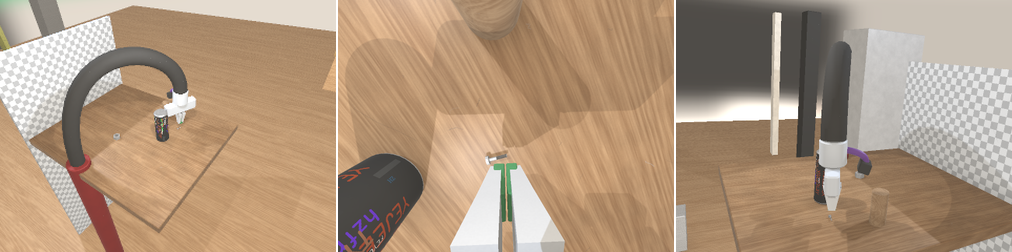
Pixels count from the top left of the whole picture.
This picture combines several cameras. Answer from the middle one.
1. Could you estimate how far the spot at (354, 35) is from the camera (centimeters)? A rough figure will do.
Close to 11cm.
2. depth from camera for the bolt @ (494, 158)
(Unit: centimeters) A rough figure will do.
It's roughly 13cm from the lens.
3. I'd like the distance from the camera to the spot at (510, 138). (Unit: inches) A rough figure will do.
5in, roughly.
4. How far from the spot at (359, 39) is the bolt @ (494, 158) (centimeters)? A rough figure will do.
They're about 13cm apart.
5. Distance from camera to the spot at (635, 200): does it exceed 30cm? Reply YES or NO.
NO.
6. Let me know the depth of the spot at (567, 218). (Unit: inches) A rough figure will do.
Estimated at 6in.
